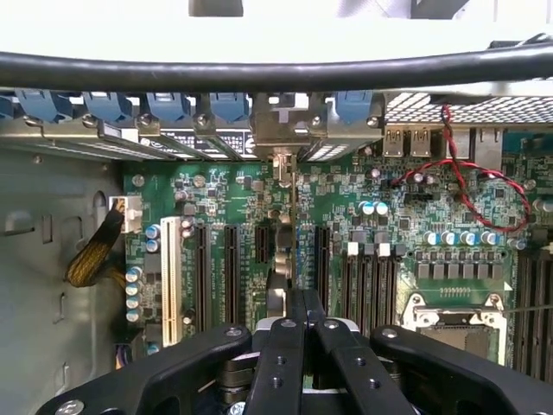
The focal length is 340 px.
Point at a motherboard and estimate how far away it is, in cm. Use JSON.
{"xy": [400, 255], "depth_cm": 22.0}
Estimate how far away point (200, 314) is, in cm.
23.2
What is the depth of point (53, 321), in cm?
17.3
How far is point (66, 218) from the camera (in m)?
0.185
